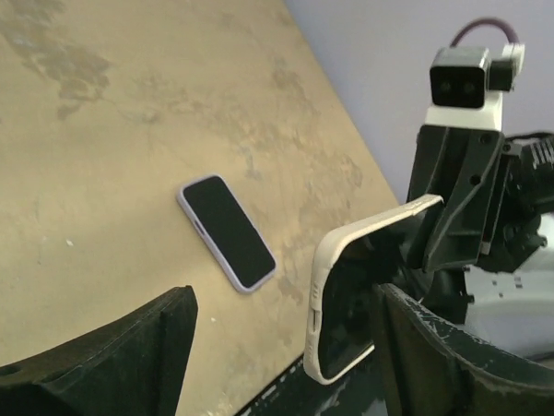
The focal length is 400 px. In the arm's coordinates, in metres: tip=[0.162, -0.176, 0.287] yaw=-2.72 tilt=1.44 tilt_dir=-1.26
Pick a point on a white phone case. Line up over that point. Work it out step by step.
White phone case: at (338, 237)
Where the gripper would land: (77, 394)
Error right in the picture ≈ 0.021 m
Error up in the picture ≈ 0.028 m
Picture right, in the arm's axes = (cos(yaw), sin(yaw)) = (cos(-2.72), sin(-2.72)) = (-0.912, -0.409)
Picture up, in the arm's axes = (-sin(yaw), cos(yaw)) = (0.409, -0.912)
Move = error right × picture right + error up × picture up = 0.021 × (-0.912, -0.409) + 0.028 × (0.409, -0.912) = (-0.008, -0.034) m
Target = tip + move = (0.162, -0.176) + (-0.008, -0.034) = (0.154, -0.210) m
Distance to move = √((-0.008)² + (-0.034)²) = 0.035 m
Lined up to begin with (within 0.02 m)? 0.035 ≥ 0.02, so no
